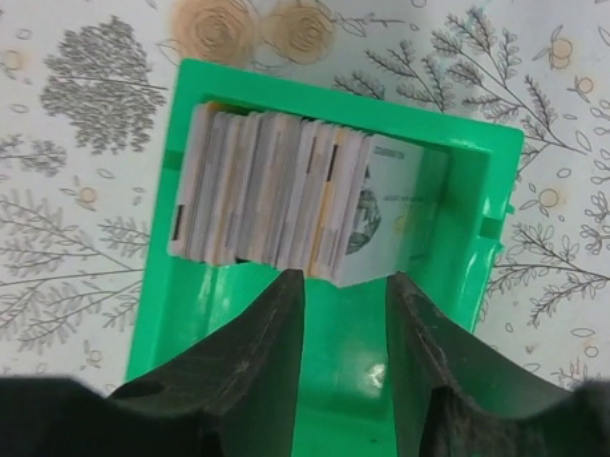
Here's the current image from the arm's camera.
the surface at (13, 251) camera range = 296 mm
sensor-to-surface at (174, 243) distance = 203 mm
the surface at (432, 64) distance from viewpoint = 260 mm
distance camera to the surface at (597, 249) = 267 mm
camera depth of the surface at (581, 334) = 275 mm
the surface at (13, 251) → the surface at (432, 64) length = 224 mm
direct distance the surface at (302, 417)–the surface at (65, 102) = 190 mm
